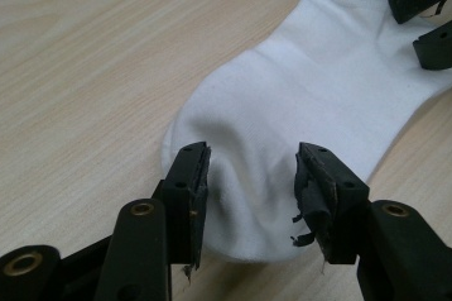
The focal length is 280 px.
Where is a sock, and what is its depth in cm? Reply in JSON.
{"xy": [315, 81], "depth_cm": 13.2}
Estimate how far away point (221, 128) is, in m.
0.10
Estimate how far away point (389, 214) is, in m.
0.06
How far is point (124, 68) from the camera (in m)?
0.14
